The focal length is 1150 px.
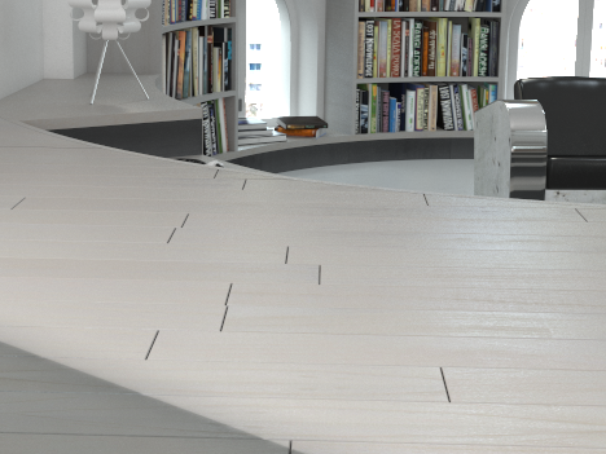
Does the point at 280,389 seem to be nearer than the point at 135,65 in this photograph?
Yes

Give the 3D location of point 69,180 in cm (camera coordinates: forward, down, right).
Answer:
(290, -12, -59)

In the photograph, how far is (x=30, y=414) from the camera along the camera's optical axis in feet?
4.89

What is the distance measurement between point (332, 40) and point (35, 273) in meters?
5.00

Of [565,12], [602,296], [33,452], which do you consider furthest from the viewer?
[565,12]

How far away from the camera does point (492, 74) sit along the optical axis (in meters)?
6.97

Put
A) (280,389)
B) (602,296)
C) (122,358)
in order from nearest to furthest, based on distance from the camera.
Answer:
(280,389) → (122,358) → (602,296)

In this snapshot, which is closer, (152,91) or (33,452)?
(33,452)

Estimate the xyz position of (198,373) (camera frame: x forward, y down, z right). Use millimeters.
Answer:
(1640, 206, -147)

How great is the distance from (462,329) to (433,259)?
1.35 ft

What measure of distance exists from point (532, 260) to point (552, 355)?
0.53 m

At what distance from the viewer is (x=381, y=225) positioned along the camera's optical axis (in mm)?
2496

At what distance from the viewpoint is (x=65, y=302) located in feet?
6.37

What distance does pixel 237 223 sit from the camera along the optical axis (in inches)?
98.3

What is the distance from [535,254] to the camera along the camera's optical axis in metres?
2.29

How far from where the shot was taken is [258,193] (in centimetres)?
279

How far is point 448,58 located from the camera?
22.8 feet

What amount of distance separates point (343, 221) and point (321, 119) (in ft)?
14.2

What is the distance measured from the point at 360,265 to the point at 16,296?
2.10 feet

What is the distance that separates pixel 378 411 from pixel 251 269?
68 centimetres

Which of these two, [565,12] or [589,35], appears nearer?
[589,35]

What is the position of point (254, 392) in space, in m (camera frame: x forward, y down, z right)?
(1.57, 0.22, -0.07)

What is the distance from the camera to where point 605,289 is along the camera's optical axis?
6.79 ft
